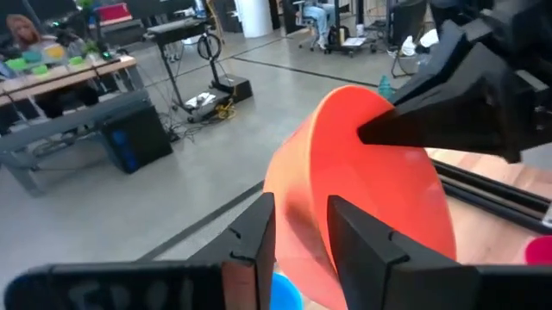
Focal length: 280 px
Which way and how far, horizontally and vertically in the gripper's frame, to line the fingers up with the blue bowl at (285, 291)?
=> Left: 0.001 m, down: 0.278 m.
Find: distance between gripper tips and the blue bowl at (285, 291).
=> Approx. 0.360 m.
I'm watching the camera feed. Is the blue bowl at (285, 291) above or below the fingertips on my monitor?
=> Below.
